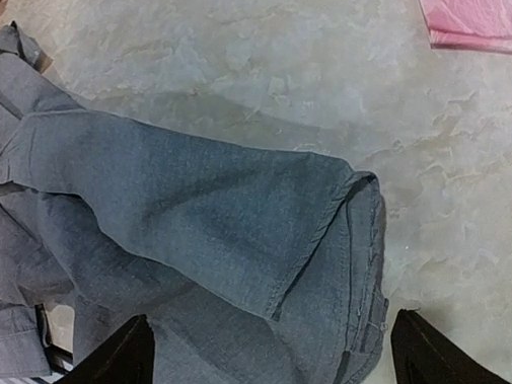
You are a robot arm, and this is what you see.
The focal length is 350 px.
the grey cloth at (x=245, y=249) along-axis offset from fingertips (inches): 3.6
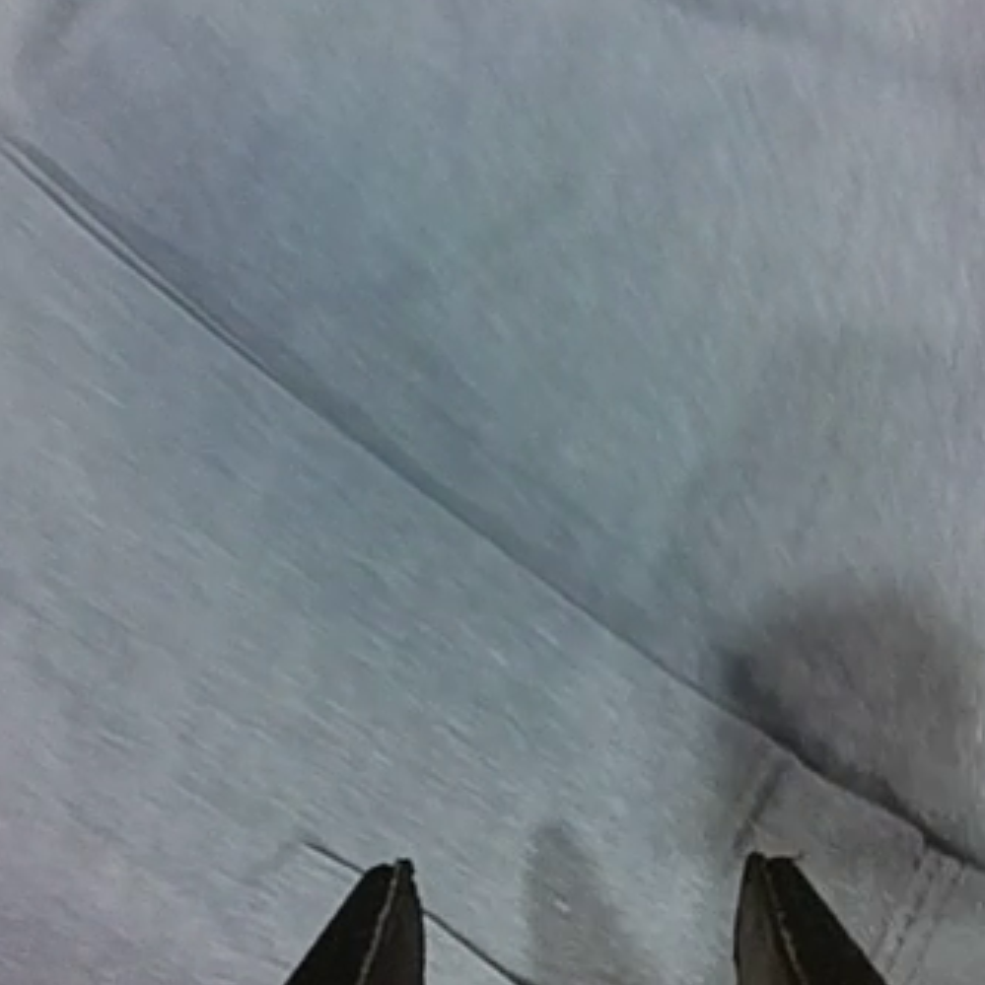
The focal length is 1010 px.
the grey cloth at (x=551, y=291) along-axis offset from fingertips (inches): 3.8
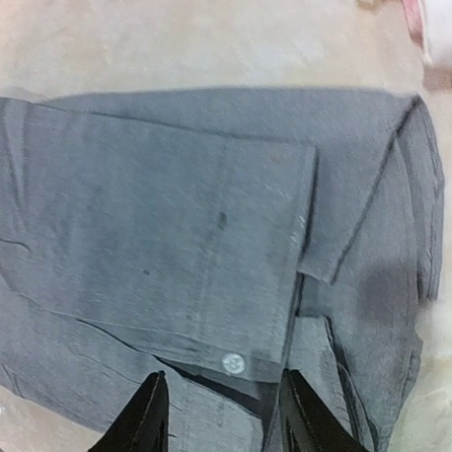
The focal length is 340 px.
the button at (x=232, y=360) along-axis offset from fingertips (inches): 2.3
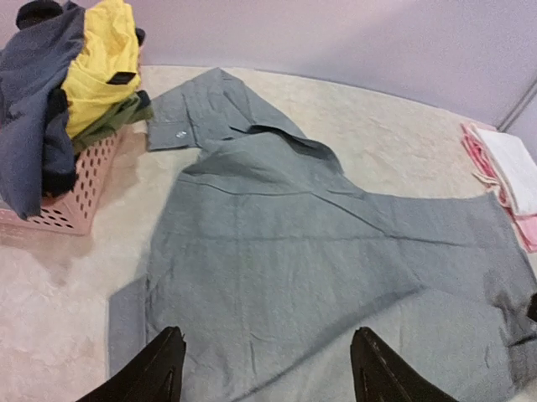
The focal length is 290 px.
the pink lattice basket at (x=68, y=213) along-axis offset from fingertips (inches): 5.2
